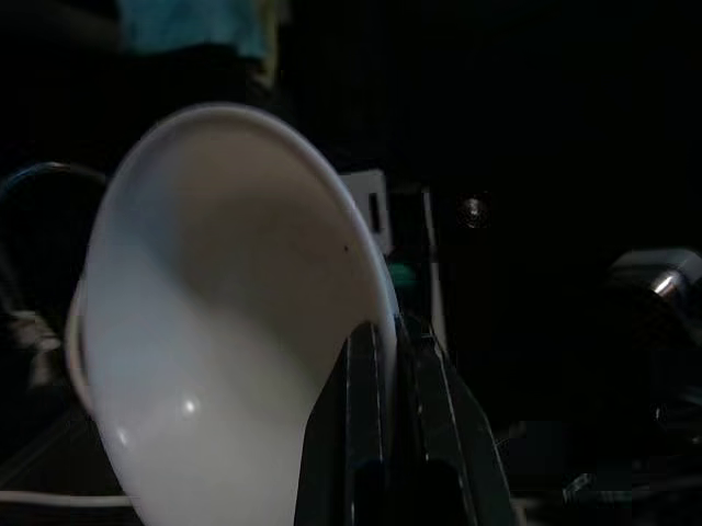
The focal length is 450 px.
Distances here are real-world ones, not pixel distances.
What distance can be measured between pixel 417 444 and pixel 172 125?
0.350ft

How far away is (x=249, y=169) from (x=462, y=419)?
8.5 centimetres

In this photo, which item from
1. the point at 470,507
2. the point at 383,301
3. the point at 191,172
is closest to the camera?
the point at 470,507

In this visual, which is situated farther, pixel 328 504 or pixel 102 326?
pixel 102 326

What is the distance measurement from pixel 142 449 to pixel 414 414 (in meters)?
0.13

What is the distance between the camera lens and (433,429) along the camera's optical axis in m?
0.07

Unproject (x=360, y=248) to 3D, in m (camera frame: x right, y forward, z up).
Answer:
(0.001, 0.089, 0.002)

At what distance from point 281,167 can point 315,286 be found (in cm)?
3.5

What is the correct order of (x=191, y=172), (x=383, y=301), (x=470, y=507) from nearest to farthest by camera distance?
(x=470, y=507)
(x=383, y=301)
(x=191, y=172)

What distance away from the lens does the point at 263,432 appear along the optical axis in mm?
145

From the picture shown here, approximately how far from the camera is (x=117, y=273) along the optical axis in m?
0.15

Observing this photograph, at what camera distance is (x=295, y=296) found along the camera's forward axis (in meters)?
0.13

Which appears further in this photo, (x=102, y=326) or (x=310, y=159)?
(x=102, y=326)

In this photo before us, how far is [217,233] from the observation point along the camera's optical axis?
14.6cm

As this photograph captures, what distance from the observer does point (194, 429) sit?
0.492ft

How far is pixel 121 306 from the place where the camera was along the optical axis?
158mm

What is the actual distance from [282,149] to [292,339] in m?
0.06

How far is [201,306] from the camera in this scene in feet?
0.52

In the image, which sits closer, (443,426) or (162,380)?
(443,426)

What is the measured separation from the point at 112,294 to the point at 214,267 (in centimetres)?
4.0

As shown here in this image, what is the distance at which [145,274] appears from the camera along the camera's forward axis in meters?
0.16

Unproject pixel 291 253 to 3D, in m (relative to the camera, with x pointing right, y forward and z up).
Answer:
(-0.019, 0.128, 0.001)

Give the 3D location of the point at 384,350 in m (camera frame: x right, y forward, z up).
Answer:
(0.005, 0.082, -0.017)
